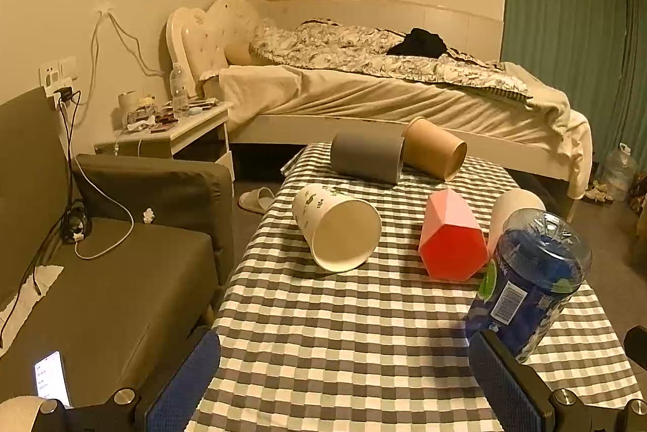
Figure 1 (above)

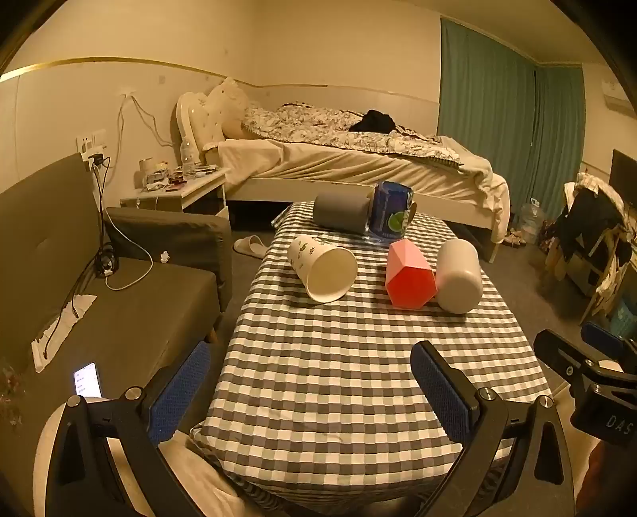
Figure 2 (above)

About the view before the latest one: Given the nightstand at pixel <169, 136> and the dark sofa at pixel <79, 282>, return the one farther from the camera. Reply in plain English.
Between the nightstand at pixel <169, 136> and the dark sofa at pixel <79, 282>, the object deeper in the scene is the nightstand.
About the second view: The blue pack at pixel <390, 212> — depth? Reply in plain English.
Along the camera's viewing axis, the blue pack at pixel <390, 212> is 15.3 inches out.
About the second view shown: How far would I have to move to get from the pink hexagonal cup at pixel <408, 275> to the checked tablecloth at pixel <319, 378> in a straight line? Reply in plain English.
The 3D distance between the pink hexagonal cup at pixel <408, 275> and the checked tablecloth at pixel <319, 378> comes to 6.2 inches.
